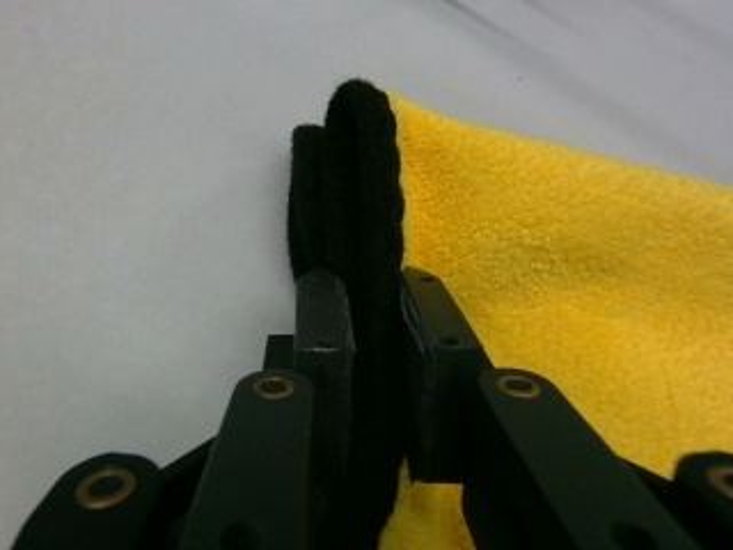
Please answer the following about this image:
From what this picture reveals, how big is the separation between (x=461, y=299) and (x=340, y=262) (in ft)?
0.092

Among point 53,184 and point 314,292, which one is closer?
point 314,292

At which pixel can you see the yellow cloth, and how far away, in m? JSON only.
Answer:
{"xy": [612, 299], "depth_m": 0.109}

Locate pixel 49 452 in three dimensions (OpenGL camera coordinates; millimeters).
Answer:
(-64, -36, -95)

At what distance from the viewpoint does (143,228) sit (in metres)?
0.119

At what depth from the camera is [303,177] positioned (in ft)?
0.351

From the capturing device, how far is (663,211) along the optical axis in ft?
0.364

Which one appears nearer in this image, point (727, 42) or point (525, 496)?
point (525, 496)

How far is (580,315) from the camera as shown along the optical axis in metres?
0.107

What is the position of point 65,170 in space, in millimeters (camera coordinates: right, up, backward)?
(-77, 27, -121)

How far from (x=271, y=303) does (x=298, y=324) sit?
4.2cm

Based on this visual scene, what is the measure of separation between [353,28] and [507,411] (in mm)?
139

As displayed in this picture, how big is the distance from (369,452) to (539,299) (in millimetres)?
50

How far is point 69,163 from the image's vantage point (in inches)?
4.80

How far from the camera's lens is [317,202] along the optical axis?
0.343 feet

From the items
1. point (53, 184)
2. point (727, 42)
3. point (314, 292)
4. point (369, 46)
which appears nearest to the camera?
point (314, 292)

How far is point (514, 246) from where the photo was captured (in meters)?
0.111

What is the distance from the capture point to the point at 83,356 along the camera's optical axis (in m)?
0.104
